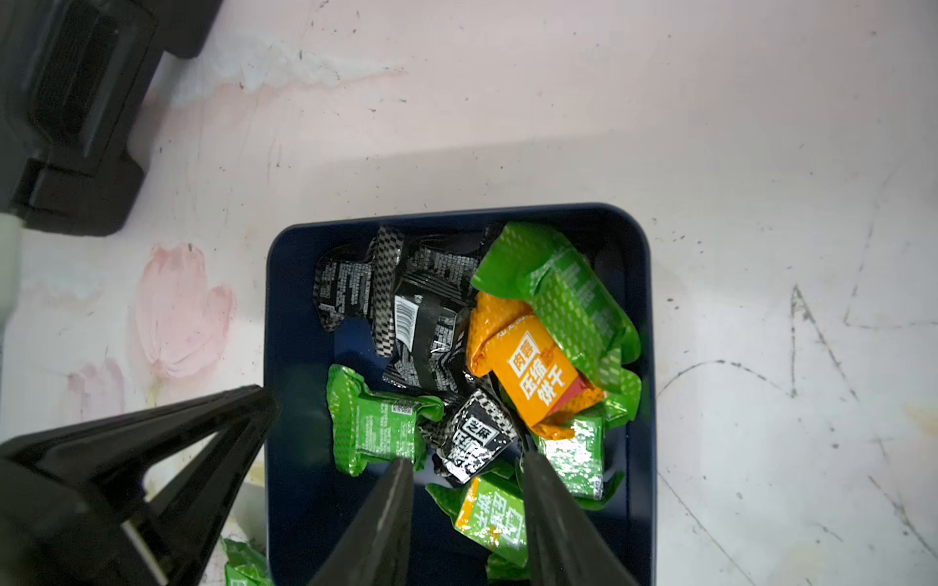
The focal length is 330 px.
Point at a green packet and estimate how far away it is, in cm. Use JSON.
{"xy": [376, 434], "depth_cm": 19.7}
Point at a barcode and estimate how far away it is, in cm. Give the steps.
Pixel: (405, 308)
Opposite edges: (405, 344), (406, 298)
Apparent size = sqrt((406 - 405)**2 + (344 - 298)**2) = 46 px
Physical size ~ 2.5 cm
Depth = focal length * physical size / apparent size = 330 * 2.5 / 46 = 17.9 cm
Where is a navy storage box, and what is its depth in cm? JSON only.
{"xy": [314, 497], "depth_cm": 20.7}
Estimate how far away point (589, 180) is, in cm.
18.6
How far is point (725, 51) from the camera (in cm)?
16.9
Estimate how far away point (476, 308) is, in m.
0.169
